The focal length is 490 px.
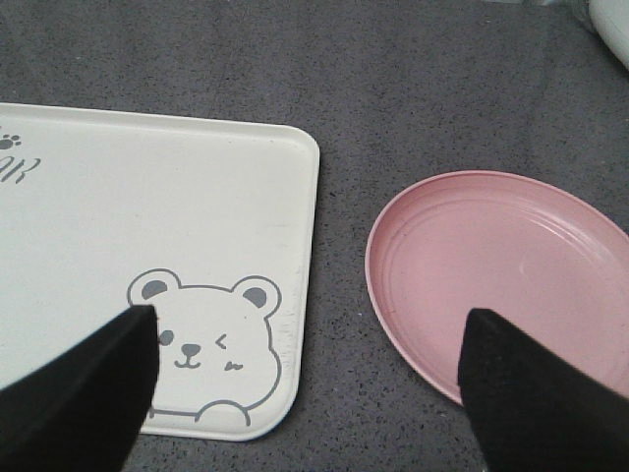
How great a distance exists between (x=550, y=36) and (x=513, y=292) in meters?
0.39

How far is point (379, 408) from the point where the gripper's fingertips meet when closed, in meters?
0.20

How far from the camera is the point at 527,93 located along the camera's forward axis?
0.51 meters

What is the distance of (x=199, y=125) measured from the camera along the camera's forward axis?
1.435 feet

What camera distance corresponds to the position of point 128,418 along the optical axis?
101 millimetres

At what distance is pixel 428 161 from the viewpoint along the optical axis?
1.425 ft

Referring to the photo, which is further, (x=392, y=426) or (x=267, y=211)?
(x=267, y=211)

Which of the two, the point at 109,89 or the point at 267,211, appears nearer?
the point at 267,211

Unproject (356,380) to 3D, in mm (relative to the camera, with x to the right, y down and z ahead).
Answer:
(26, 100, 303)

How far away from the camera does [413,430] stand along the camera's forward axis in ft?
0.94

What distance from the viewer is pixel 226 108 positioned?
47.0cm

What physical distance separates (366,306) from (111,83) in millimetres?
345

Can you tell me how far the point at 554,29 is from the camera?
0.60m

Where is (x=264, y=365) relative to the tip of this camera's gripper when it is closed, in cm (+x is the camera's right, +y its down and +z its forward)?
(-3.1, 6.1, 18.3)

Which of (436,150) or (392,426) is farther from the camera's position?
(436,150)

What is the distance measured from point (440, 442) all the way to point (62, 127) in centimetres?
39.6

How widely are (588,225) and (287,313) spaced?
9.14 inches

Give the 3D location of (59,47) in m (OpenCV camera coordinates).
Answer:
(-0.273, -0.185, 0.526)

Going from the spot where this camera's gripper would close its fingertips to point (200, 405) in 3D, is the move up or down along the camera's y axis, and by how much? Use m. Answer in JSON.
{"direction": "down", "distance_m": 0.079}

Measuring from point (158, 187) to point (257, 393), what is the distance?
0.627 ft

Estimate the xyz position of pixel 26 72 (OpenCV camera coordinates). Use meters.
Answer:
(-0.291, -0.149, 0.495)

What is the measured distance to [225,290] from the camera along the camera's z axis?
1.106ft

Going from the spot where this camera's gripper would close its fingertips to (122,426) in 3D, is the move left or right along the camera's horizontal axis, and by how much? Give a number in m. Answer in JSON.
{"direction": "left", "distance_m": 0.039}

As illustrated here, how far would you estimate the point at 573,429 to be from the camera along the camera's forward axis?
7.6cm

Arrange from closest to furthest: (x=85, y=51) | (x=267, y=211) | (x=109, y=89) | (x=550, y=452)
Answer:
(x=550, y=452) → (x=267, y=211) → (x=109, y=89) → (x=85, y=51)

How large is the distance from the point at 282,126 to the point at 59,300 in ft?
0.74

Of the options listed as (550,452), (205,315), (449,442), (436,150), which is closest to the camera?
(550,452)
